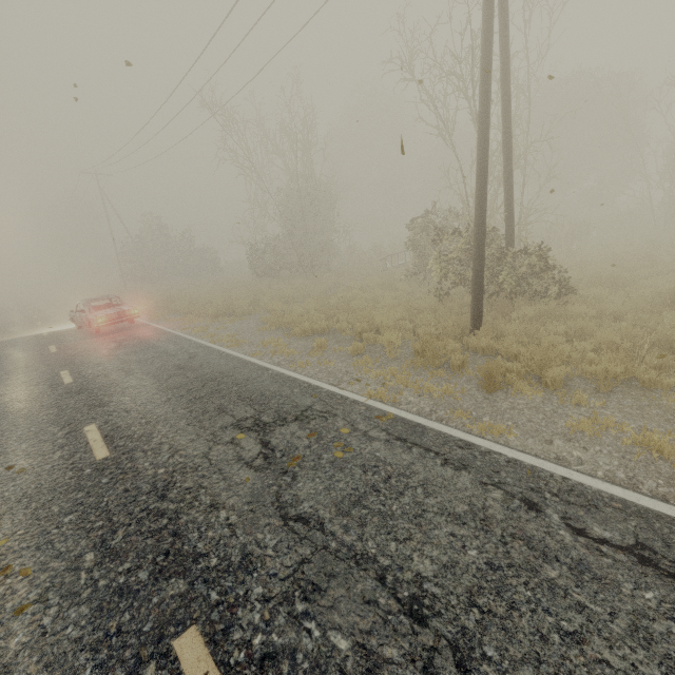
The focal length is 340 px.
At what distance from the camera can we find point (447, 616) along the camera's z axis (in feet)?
8.09

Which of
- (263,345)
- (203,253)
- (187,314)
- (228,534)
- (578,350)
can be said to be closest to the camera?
(228,534)

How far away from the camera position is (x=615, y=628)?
2287 millimetres

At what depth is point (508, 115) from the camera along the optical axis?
8766 mm

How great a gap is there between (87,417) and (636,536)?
831 centimetres

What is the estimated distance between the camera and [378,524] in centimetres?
332

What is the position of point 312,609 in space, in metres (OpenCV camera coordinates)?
(-0.19, 2.12, 2.64)

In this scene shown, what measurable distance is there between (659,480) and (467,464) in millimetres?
1951

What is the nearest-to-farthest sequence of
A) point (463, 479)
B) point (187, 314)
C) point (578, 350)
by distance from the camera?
1. point (463, 479)
2. point (578, 350)
3. point (187, 314)

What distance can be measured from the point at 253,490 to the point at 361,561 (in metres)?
1.59

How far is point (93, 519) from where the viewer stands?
390cm

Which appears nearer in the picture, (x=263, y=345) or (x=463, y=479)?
(x=463, y=479)

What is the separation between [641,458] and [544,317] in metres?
5.62

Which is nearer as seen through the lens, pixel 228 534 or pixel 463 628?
pixel 463 628

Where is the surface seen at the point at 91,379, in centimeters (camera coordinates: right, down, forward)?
(-639, 108, 876)

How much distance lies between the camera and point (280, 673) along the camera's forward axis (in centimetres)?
227

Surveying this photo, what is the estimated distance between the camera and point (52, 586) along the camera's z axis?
124 inches

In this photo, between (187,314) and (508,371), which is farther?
(187,314)

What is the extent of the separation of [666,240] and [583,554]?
20298 millimetres

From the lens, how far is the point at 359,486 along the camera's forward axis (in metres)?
3.86

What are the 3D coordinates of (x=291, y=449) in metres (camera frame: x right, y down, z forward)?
(-0.64, 1.56, 4.70)

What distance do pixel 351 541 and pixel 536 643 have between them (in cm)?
151

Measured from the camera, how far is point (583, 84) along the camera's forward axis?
25734mm
